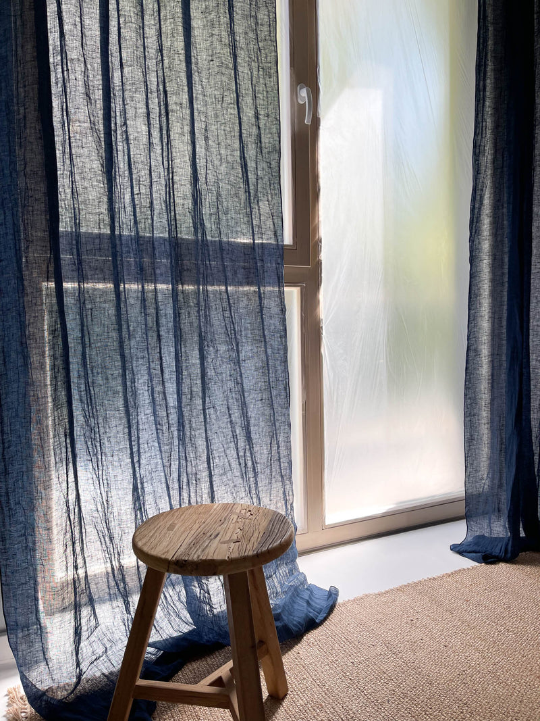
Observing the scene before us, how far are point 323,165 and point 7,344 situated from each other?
4.00ft

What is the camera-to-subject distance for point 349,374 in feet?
6.47

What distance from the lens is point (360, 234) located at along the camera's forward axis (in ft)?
6.38

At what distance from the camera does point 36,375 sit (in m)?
1.25

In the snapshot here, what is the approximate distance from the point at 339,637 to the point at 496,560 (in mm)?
771

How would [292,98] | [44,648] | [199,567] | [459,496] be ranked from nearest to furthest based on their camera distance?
[199,567], [44,648], [292,98], [459,496]

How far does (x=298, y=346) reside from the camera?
73.5 inches

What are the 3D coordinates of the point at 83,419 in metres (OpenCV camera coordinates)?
(-0.46, 0.15, 1.30)

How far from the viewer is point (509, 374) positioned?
1999mm

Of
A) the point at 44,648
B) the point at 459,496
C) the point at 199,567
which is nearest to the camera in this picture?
the point at 199,567

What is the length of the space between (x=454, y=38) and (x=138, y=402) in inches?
73.3

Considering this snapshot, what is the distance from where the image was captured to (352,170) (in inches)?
75.3

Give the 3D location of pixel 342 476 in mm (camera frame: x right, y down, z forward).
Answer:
(276, 438, 1998)

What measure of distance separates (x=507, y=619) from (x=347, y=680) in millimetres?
564

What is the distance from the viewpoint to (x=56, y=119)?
4.14 ft

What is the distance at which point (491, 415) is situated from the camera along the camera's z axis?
202 cm

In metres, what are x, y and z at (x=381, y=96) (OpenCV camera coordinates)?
(0.41, -0.97, 1.93)

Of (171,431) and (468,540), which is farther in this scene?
(468,540)

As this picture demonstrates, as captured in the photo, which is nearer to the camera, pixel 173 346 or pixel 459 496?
pixel 173 346

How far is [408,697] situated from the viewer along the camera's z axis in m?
1.23

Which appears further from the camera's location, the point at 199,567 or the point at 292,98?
the point at 292,98

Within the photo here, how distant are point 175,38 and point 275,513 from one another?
4.03ft

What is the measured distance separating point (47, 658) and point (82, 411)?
0.59 meters
